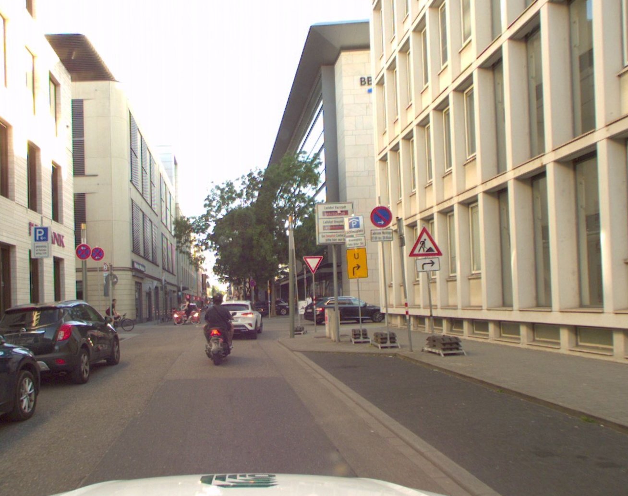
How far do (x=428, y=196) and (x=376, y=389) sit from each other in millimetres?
10412

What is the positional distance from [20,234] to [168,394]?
1133 centimetres

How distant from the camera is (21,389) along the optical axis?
546cm

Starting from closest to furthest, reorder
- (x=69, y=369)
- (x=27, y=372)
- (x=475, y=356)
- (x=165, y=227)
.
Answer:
(x=27, y=372) → (x=69, y=369) → (x=475, y=356) → (x=165, y=227)

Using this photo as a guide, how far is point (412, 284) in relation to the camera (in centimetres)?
1789

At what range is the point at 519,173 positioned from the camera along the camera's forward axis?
11.7m

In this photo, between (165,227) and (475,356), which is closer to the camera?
(475,356)

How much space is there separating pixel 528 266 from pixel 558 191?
1917 millimetres

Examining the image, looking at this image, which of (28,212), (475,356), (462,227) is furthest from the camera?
(28,212)

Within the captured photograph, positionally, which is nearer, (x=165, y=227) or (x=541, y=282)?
(x=541, y=282)

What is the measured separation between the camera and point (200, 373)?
30.2ft

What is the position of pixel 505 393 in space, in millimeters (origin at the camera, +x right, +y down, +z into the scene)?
(2719, 2121, 7238)

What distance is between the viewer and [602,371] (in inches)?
323

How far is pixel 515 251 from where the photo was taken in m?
11.8

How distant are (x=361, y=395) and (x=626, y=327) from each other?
482 centimetres

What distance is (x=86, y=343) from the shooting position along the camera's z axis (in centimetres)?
854

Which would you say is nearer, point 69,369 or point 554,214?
point 69,369

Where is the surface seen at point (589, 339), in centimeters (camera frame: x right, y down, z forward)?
(522, 182, 1004)

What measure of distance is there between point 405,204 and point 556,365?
10.2 metres

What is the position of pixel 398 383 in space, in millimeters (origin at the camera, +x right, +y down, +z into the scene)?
(1365, 2292, 8076)

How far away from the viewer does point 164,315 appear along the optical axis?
38.6 m

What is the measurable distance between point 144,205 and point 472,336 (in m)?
33.6

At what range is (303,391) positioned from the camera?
7477 mm
